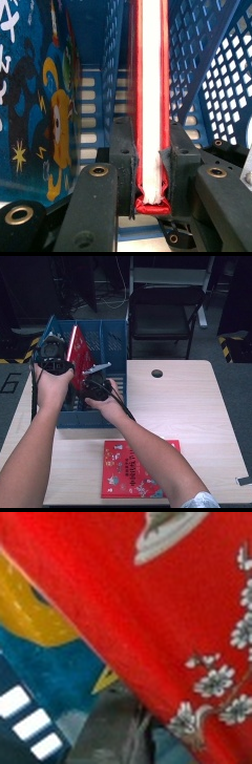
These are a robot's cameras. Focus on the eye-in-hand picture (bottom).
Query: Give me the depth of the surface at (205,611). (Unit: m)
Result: 0.071 m
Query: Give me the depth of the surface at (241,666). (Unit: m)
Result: 0.080 m
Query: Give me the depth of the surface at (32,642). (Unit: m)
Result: 0.153 m
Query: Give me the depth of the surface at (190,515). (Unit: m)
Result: 0.063 m
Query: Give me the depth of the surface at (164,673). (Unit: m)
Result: 0.073 m
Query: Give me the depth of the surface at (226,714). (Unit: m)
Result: 0.087 m
